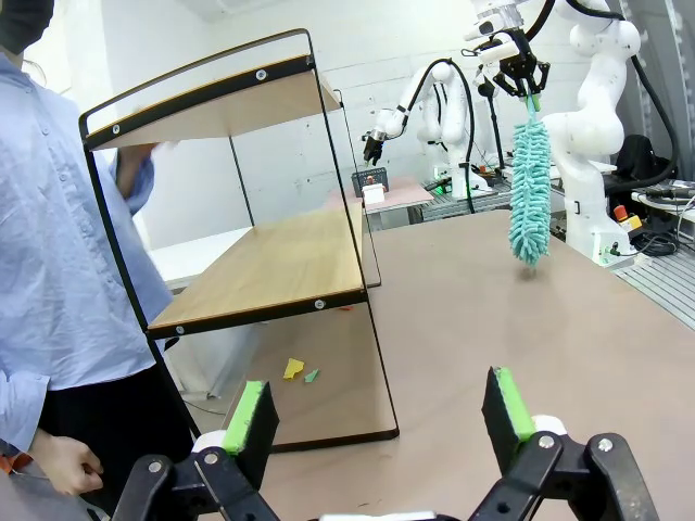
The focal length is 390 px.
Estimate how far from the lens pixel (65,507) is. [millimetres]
around 1230 millimetres

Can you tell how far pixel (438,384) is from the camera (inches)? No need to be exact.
around 16 inches

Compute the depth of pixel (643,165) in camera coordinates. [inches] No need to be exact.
around 82 inches

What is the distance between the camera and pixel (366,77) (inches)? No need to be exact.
around 126 inches

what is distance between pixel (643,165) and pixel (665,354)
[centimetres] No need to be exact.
around 252 centimetres

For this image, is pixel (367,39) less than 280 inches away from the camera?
yes

